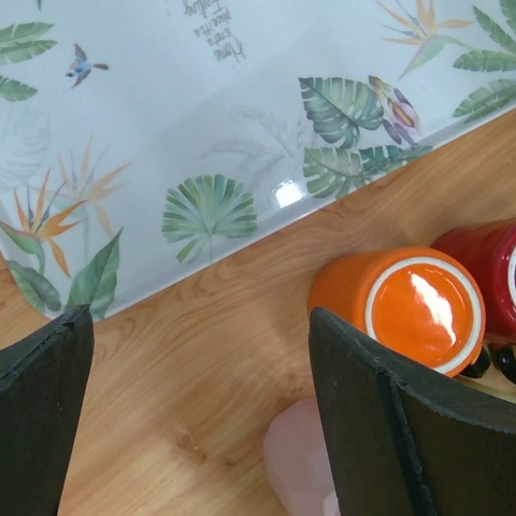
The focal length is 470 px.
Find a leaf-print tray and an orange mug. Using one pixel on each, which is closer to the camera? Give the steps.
Leaf-print tray: pixel (159, 124), depth ≈ 34.7 cm
Orange mug: pixel (402, 290), depth ≈ 26.9 cm
Compare the depths: 26.9 < 34.7
Answer: orange mug
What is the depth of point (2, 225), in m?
0.331
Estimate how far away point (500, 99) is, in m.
0.363
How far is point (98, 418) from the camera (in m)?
0.337
